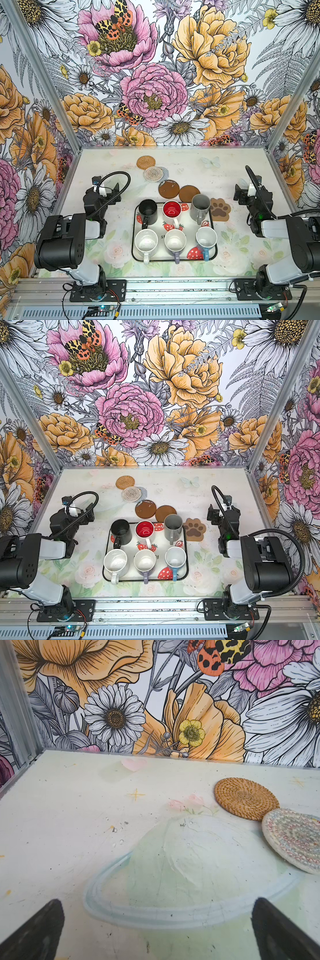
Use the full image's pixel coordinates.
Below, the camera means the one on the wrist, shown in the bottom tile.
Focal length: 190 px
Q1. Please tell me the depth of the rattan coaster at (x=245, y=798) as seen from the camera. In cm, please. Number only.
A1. 33.3

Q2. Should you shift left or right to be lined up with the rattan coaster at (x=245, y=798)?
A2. right

